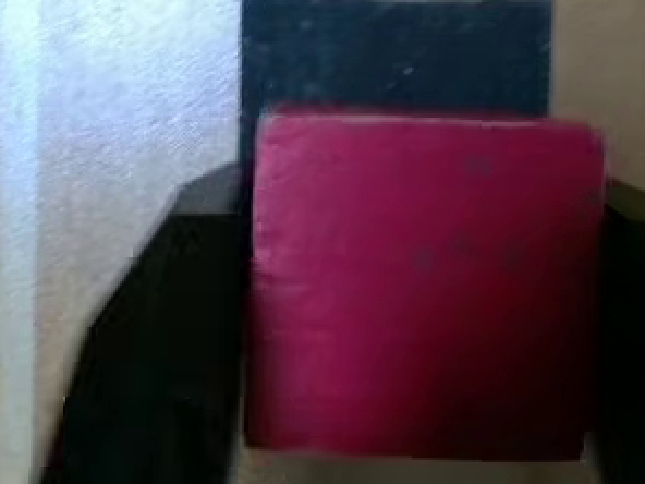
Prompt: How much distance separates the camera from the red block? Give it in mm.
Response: approx. 97 mm

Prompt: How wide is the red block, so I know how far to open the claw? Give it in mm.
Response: approx. 39 mm

